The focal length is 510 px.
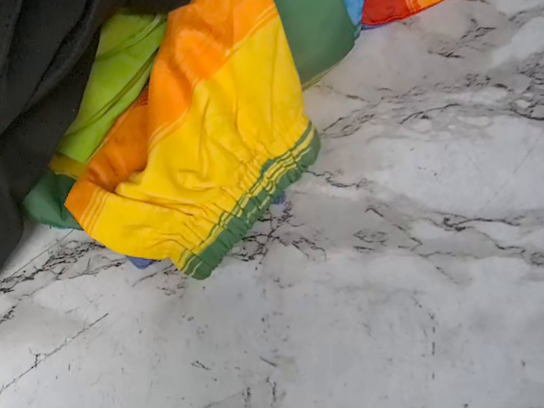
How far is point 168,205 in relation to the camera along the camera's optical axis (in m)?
0.226

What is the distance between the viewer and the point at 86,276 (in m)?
0.242

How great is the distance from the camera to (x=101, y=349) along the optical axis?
0.745 ft

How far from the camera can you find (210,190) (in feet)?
0.751

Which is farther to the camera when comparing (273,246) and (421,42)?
(421,42)

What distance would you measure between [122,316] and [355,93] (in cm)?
16.8

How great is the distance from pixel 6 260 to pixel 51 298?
2.9cm

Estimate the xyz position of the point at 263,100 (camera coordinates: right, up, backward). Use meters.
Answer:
(-0.007, 0.042, -0.236)

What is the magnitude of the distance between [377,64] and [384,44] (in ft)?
0.045

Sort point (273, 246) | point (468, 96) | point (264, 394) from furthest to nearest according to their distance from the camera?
point (468, 96) > point (273, 246) > point (264, 394)

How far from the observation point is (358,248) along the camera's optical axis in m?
0.265

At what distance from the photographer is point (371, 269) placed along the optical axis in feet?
0.854

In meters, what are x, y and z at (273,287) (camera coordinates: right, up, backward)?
(-0.001, -0.037, -0.251)

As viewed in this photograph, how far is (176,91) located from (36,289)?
0.115m

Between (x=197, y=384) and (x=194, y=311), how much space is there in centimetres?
3.2

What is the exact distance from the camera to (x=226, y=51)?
9.28 inches

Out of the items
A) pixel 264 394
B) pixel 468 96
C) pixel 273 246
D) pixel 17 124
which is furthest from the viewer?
pixel 468 96

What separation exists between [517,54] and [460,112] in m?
0.045

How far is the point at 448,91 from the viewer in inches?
12.21

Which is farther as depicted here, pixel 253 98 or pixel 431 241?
pixel 431 241

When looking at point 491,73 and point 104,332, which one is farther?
point 491,73

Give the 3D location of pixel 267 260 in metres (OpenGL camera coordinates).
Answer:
(-0.005, -0.026, -0.257)

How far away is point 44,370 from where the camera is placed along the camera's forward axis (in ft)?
0.720
